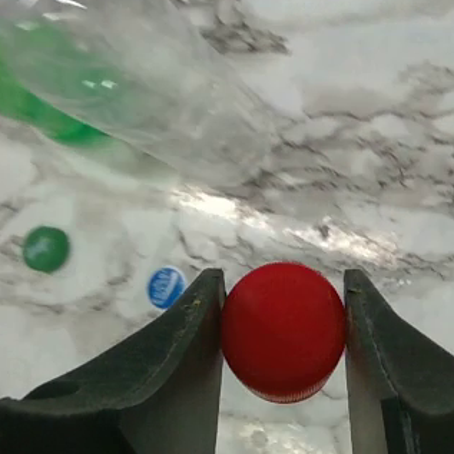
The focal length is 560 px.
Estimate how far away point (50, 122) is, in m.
0.33
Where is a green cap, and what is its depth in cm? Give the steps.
Pixel: (45, 249)
Edge pixels: (23, 243), (68, 254)
Size in pixels = √((68 − 23)² + (254 − 243)²) = 46 px
Physical size ≈ 3.0 cm
Depth = focal length × physical size / size in pixels = 560 × 3.0 / 46 = 36.5 cm
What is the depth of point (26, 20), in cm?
18.3
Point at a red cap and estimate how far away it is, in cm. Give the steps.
Pixel: (284, 321)
Edge pixels: (282, 262), (282, 401)
Size in pixels = 401 − 262 = 139 px
Physical size ≈ 3.3 cm
Depth = focal length × physical size / size in pixels = 560 × 3.3 / 139 = 13.3 cm
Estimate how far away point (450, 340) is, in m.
0.30
